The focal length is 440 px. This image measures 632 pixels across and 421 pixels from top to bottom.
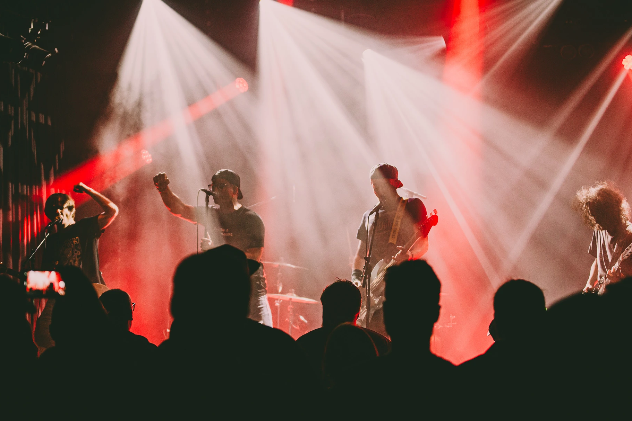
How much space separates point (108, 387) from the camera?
3.98ft

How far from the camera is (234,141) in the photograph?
763 centimetres

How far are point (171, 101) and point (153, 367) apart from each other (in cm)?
716

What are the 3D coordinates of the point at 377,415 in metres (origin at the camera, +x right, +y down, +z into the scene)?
(0.15, 0.51, 1.08)

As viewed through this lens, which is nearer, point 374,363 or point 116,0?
point 374,363

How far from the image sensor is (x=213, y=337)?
3.78ft

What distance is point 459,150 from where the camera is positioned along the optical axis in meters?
7.36

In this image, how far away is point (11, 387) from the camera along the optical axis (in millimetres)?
1229

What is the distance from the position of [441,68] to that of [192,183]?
15.0 feet

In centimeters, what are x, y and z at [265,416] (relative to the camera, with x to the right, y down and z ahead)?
(-13, 52, 109)

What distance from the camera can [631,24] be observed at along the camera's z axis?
617 centimetres

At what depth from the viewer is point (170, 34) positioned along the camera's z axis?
295 inches

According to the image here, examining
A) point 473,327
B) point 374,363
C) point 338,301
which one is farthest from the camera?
point 473,327

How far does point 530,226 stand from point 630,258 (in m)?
3.18

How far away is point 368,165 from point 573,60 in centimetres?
345

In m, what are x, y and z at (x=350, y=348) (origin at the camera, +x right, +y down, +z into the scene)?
(0.15, 0.61, 1.91)

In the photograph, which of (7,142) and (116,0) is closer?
(7,142)

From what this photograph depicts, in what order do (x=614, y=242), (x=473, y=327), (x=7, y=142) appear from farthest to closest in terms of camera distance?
1. (x=473, y=327)
2. (x=7, y=142)
3. (x=614, y=242)

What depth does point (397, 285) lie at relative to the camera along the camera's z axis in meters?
1.25

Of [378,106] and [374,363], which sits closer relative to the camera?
[374,363]

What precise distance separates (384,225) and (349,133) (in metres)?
3.90

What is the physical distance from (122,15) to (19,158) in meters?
2.87

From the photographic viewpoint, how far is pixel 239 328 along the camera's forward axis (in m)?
1.18
